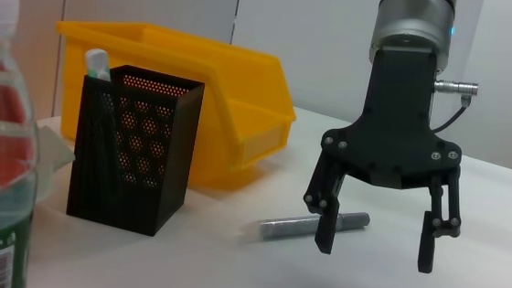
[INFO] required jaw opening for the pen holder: 95 mm
